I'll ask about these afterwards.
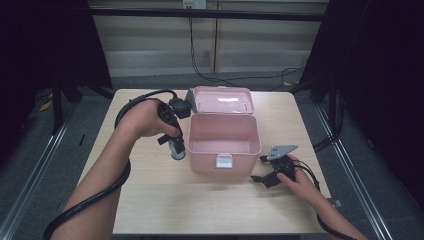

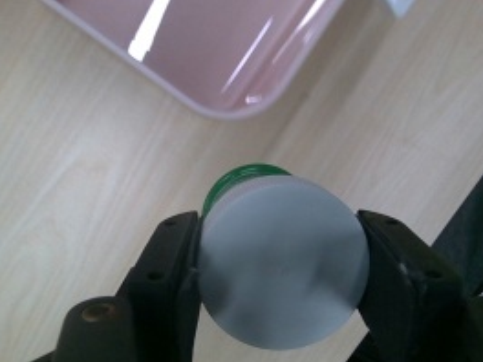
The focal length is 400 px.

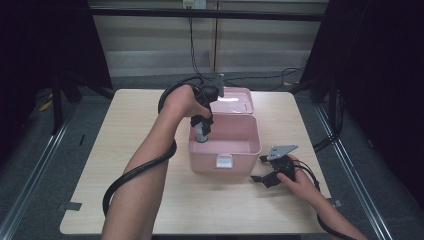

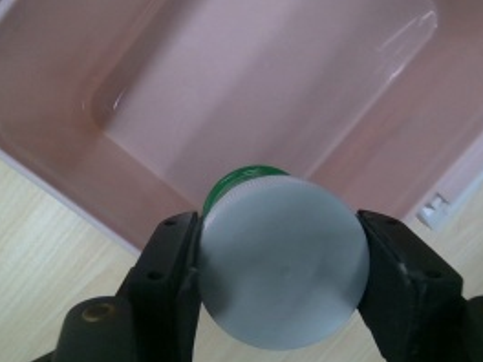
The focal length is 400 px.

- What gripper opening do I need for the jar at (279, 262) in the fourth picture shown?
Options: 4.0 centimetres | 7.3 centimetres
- 4.0 centimetres
